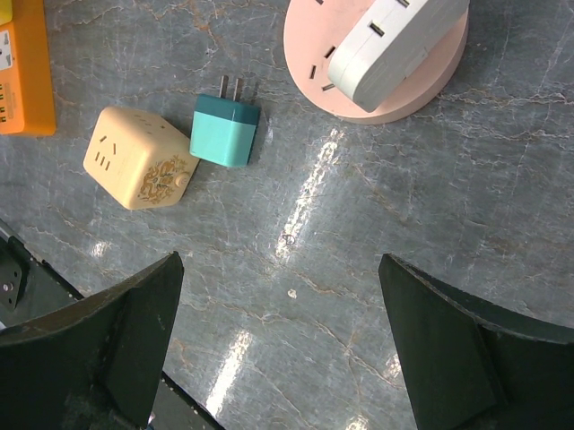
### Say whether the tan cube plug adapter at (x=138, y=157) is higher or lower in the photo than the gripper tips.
Higher

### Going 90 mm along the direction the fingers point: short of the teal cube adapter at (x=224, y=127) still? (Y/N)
Y

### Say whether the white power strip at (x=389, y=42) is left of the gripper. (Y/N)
N

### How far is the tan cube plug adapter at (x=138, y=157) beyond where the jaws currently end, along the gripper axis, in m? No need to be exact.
0.10 m

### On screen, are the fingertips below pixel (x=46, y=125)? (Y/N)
Y

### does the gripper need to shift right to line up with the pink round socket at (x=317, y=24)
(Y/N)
Y

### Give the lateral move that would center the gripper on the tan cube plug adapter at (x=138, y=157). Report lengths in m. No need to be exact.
Left by 0.10 m

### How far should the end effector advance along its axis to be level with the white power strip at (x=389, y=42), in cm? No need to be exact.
6 cm

